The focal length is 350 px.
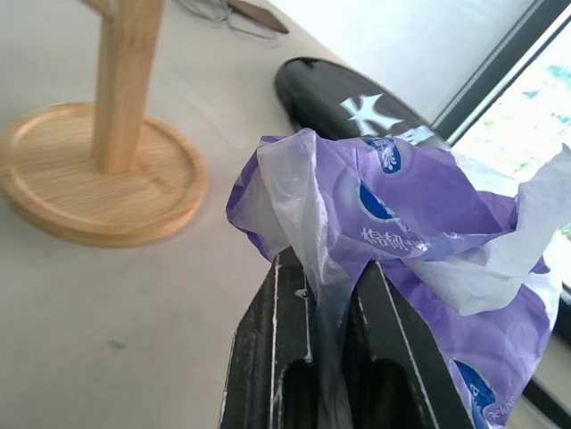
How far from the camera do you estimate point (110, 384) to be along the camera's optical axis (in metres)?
0.160

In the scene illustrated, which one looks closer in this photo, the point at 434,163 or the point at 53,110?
the point at 434,163

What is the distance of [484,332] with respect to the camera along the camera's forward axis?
0.107 m

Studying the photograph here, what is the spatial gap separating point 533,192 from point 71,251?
217 mm

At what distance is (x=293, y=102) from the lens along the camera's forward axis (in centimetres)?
41.2

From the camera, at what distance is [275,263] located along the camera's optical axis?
2.90 inches

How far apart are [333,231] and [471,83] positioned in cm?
106.9

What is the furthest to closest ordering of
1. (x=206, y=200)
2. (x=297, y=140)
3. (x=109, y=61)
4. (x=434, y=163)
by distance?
1. (x=206, y=200)
2. (x=109, y=61)
3. (x=434, y=163)
4. (x=297, y=140)

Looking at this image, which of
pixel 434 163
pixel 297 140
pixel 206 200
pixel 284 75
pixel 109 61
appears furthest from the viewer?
pixel 284 75

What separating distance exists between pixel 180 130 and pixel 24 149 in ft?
0.382

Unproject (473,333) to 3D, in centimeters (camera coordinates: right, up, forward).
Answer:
(5.9, -3.7, 10.7)

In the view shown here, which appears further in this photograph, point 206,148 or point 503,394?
point 206,148

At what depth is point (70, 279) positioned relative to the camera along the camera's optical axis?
184 millimetres

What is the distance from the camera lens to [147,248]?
21.4cm

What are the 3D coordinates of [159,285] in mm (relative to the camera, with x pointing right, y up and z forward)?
(-70, -41, 200)

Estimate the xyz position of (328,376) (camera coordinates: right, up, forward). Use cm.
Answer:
(0.9, -3.1, 6.7)

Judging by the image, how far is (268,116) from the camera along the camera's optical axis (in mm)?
378

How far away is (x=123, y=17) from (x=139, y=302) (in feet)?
0.468

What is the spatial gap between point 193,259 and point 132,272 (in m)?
0.037

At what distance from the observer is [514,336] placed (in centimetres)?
10.8

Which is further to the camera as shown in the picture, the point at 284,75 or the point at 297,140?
the point at 284,75

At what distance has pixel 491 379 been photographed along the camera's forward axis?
105mm
